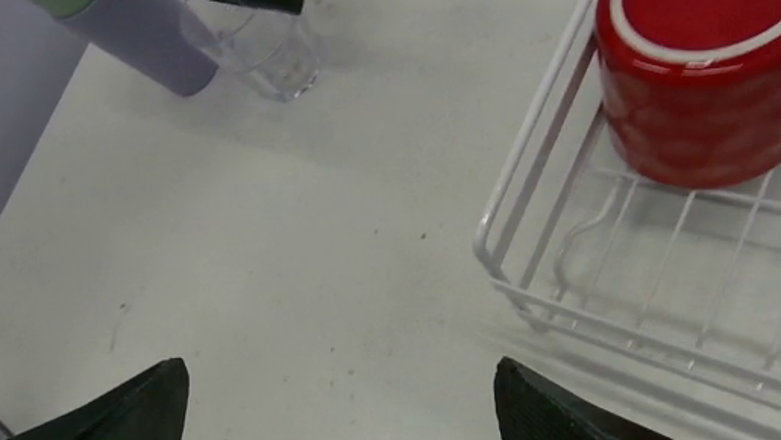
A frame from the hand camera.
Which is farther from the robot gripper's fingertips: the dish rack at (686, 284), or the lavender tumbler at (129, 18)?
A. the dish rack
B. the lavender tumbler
B

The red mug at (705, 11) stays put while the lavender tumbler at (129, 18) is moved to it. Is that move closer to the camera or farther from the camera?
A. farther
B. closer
B

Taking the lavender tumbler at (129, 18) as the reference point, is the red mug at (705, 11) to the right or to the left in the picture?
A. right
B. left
A

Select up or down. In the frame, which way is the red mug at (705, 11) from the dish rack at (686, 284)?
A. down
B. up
B

